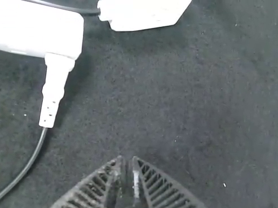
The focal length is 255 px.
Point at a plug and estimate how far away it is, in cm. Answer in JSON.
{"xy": [54, 95], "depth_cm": 13.1}
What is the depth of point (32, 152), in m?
0.138
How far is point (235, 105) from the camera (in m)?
0.193
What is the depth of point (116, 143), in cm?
15.6
